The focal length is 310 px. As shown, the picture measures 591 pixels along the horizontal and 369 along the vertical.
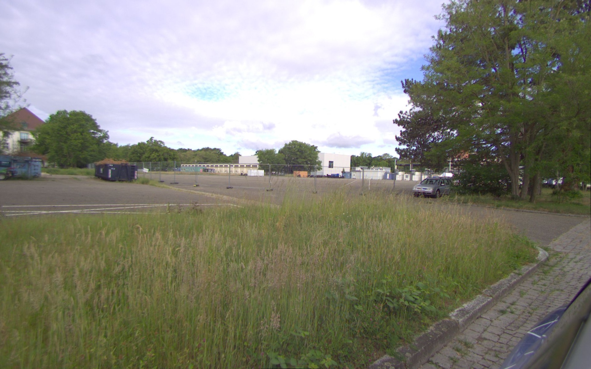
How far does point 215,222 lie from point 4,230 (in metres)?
2.93

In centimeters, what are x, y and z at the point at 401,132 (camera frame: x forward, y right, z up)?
(2694, 966, 416)

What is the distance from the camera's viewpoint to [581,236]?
880 centimetres

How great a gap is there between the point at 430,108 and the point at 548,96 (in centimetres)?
1185

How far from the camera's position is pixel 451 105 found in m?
20.9

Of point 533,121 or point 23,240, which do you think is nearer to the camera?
point 23,240

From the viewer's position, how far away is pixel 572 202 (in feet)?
55.8

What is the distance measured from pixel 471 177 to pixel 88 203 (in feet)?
67.0

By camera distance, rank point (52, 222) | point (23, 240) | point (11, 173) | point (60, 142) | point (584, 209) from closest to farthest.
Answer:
point (23, 240)
point (52, 222)
point (584, 209)
point (11, 173)
point (60, 142)

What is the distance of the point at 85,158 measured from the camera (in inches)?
2713

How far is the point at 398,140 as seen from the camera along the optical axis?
2927 cm

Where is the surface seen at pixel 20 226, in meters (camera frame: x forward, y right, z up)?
(4.46, -3.96, -0.64)

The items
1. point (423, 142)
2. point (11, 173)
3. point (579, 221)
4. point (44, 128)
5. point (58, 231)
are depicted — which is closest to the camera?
point (58, 231)

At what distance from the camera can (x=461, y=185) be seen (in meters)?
19.9

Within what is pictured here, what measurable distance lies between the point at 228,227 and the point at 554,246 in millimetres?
7725

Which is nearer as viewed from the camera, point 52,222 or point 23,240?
point 23,240

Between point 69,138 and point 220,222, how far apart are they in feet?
240

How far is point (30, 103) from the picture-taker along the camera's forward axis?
72.3 ft

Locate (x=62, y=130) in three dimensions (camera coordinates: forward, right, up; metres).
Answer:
(62.37, -46.66, 9.94)

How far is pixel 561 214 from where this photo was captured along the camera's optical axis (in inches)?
549

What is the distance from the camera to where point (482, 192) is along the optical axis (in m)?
17.5

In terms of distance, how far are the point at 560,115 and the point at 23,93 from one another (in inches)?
1267

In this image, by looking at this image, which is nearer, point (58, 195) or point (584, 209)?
point (58, 195)
